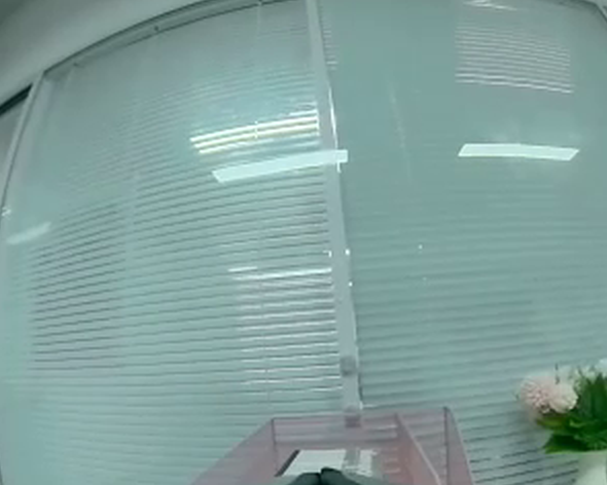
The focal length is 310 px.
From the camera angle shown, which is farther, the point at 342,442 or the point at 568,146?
the point at 568,146

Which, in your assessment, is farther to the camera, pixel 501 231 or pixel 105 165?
pixel 105 165

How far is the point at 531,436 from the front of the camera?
1.451ft

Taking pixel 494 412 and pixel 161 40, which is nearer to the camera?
pixel 494 412

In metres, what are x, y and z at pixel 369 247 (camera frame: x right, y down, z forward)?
(0.132, 0.008, 0.621)

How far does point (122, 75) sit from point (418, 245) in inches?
44.08

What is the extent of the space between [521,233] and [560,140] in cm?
31.8

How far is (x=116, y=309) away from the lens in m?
0.682

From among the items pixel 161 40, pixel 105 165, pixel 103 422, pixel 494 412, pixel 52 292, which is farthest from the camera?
pixel 161 40

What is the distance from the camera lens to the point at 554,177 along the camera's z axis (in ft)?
2.048

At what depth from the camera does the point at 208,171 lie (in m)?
0.761

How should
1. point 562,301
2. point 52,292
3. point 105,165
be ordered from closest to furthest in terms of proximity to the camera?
point 562,301 → point 52,292 → point 105,165

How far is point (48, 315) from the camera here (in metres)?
0.715

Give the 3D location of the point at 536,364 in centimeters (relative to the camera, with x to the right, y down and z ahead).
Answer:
(46.7, 22.6, 49.2)

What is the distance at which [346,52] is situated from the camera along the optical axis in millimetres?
827

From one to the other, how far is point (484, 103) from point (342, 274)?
581 mm

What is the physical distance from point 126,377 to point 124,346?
72mm

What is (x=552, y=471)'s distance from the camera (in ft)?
1.330

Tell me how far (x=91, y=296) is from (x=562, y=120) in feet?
4.296

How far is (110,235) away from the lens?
0.755m

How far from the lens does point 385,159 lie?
687 mm

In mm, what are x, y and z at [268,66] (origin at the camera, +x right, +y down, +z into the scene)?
(-101, -502, 859)

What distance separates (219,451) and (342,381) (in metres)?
0.299
